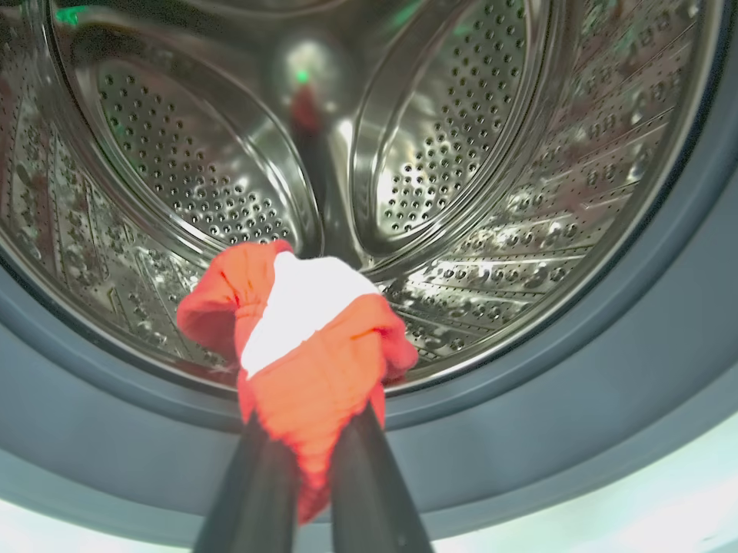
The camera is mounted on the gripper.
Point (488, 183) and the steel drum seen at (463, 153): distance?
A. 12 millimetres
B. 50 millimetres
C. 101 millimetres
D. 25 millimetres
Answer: B
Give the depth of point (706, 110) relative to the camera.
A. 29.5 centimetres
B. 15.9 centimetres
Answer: B
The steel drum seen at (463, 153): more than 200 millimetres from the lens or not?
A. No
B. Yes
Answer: B
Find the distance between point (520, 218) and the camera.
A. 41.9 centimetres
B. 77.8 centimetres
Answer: A
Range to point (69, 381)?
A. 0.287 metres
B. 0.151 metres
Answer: B
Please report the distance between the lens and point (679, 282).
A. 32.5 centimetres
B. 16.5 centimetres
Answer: B
